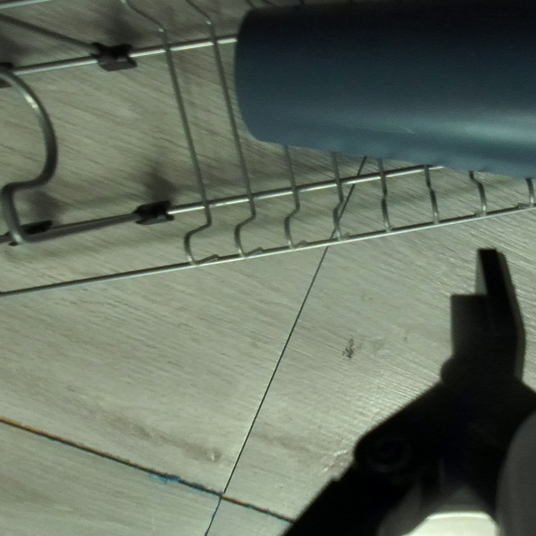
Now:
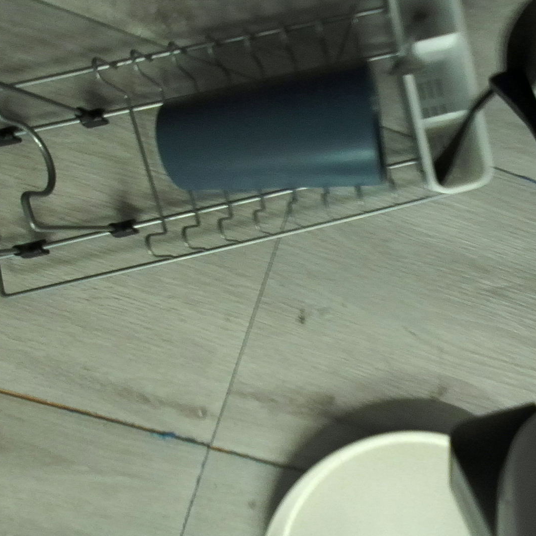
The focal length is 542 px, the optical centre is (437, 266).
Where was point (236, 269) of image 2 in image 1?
[269, 281]
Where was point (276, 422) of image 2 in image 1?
[307, 475]
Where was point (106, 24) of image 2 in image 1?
out of view
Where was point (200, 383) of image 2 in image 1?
[214, 420]
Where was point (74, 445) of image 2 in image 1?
[54, 480]
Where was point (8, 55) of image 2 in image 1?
out of view
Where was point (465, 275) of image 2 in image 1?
out of view
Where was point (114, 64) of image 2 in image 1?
out of view
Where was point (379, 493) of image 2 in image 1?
out of view
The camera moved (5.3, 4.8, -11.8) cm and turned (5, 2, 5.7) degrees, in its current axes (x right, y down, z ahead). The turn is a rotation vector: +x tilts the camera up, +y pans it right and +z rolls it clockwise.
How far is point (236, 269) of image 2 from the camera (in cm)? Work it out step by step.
Same point in image 1: (269, 281)
Lens distortion: small
Corrected for the turn = (269, 281) rotated by (-5, -2, -5.7) degrees = (251, 347)
Disparity in y = 347 - 269 = 78 px
Pixels from centre = 347 - 266 = 81 px
Depth = (focal length * move down - pixels from centre * move ahead) / disparity = (542 * 4.8 - 81 * (-11.8)) / 78 = (2601.6 - (-955.8)) / 78 = 3557.4 / 78 = 45.6 cm
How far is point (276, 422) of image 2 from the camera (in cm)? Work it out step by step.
Same point in image 1: (307, 475)
Lens distortion: small
Corrected for the turn = (307, 475) rotated by (-5, -2, -5.7) degrees = (306, 547)
Disparity in y = 547 - 422 = 125 px
Pixels from centre = 547 - 266 = 281 px
Depth = (focal length * move down - pixels from centre * move ahead) / disparity = (542 * 4.8 - 281 * (-11.8)) / 125 = (2601.6 - (-3315.8)) / 125 = 5917.4 / 125 = 47.3 cm
